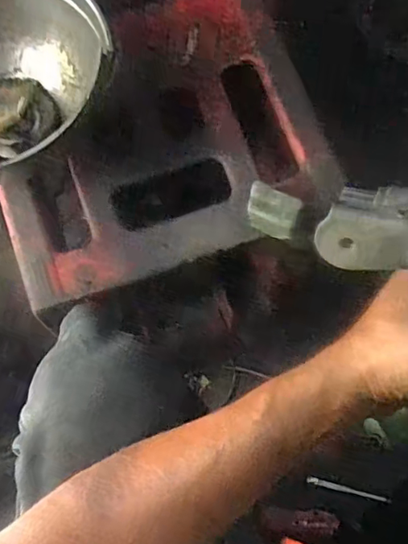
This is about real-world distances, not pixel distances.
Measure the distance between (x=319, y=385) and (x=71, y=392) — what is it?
165 mm

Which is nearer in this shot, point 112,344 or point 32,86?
point 112,344

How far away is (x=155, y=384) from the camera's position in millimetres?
427

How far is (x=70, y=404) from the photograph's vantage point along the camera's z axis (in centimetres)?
36.5

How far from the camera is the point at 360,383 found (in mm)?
311

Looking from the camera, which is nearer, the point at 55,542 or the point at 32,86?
the point at 55,542

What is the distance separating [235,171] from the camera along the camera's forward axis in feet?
1.70

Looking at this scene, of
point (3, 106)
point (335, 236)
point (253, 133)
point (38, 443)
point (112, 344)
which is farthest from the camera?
point (253, 133)

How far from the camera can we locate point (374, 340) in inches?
12.47

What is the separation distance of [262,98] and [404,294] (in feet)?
0.95

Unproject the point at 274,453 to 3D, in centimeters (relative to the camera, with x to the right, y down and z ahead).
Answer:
(4.0, 10.4, 31.2)

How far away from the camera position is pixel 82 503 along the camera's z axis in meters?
0.29

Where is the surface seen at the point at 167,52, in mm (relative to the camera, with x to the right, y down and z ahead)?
(-35, -203, 541)

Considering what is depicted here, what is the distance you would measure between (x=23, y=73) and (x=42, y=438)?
0.35 m

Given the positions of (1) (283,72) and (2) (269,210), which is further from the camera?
(1) (283,72)

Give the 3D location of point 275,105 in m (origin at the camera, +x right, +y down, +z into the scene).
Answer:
(0.065, -0.153, 0.539)

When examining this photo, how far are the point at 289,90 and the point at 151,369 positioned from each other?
302 mm

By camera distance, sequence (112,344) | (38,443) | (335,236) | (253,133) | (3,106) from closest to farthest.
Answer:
(335,236) → (38,443) → (112,344) → (3,106) → (253,133)

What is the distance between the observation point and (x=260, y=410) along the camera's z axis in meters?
0.31

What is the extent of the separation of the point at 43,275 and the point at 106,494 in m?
0.23

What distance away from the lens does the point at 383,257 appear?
27.2 cm

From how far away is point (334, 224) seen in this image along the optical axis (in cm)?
27.3

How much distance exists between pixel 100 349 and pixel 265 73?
1.050ft
